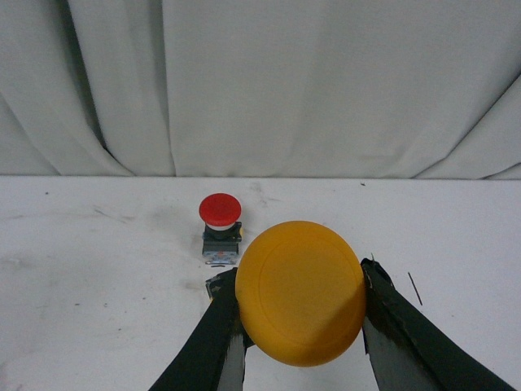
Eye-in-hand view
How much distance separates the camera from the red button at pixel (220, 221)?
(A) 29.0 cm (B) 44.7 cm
(A) 29.0 cm
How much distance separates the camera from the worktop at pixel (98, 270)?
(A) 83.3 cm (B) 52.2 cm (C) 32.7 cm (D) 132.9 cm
(C) 32.7 cm
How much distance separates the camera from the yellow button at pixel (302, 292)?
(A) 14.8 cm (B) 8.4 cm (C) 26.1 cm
(B) 8.4 cm
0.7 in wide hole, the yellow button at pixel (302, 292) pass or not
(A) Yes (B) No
(B) No
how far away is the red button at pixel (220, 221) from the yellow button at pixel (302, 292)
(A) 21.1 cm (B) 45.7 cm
(A) 21.1 cm
